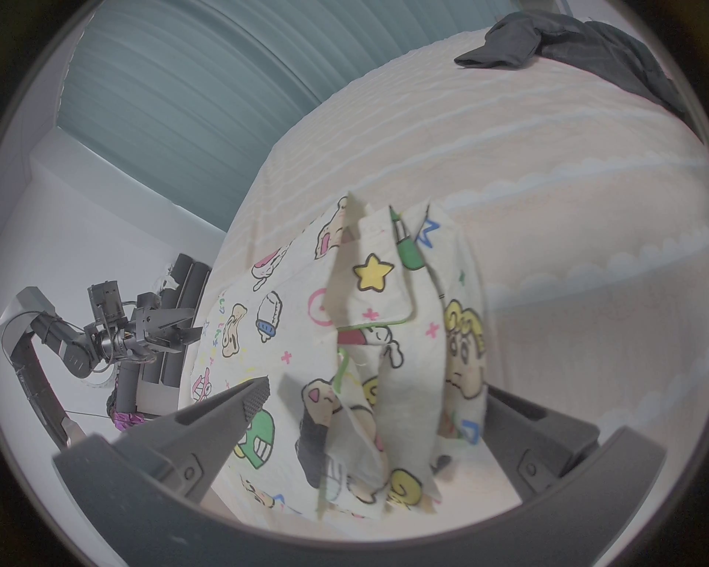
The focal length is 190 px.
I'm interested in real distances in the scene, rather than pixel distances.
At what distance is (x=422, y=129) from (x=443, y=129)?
3.0cm

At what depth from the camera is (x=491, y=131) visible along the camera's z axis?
12.6 cm

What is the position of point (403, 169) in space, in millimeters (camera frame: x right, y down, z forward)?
(50, -116, 174)

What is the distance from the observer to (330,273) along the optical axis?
0.308ft

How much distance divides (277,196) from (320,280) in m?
0.38

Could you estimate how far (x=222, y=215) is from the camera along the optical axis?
1.70m

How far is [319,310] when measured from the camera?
9.2 cm

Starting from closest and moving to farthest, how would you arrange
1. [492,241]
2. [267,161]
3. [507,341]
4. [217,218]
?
[507,341] < [492,241] < [267,161] < [217,218]

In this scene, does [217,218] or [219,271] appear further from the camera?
[217,218]

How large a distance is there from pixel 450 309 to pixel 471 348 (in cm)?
2.4

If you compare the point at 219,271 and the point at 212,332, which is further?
the point at 219,271

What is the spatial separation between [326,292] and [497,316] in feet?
0.30

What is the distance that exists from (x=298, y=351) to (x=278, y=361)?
0.060ft

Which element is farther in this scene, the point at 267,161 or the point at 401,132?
the point at 267,161

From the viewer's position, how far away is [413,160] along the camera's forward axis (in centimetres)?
17.1

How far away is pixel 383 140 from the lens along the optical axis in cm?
22.3

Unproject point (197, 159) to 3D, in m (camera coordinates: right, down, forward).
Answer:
(-1.289, -1.027, 1.112)

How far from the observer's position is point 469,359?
6.5 centimetres

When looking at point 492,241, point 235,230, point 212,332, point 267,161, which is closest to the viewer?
point 492,241

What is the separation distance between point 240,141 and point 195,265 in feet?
3.98

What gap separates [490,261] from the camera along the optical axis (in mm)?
98

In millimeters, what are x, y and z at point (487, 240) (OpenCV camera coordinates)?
(83, -27, 103)

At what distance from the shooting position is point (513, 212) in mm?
97
